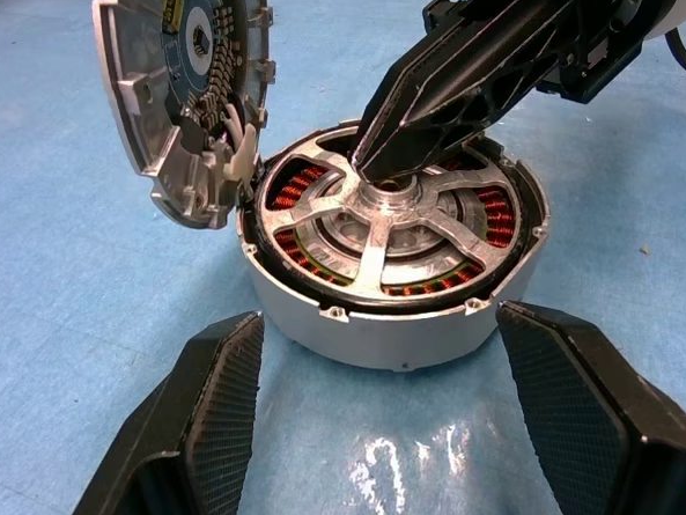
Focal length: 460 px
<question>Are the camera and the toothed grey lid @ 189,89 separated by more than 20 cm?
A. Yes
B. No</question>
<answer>B</answer>
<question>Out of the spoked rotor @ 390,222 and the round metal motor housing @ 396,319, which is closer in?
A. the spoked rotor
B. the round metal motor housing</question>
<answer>B</answer>
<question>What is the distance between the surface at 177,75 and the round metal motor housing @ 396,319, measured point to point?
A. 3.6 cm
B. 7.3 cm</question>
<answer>B</answer>
